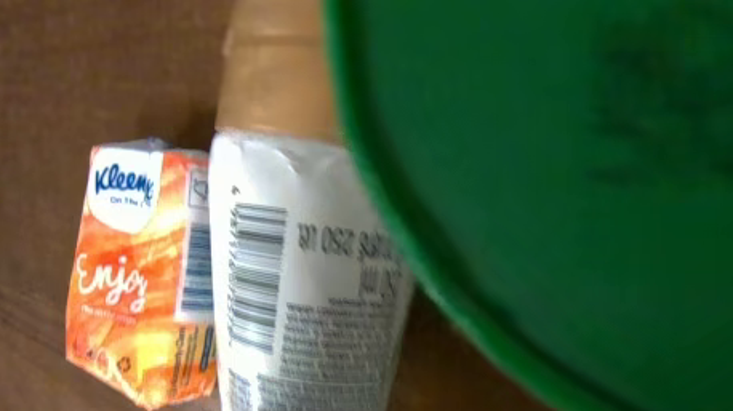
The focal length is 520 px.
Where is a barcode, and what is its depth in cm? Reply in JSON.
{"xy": [252, 264], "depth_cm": 9.2}
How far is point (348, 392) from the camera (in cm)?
9.6
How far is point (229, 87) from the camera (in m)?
0.10
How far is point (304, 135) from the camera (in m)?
0.09
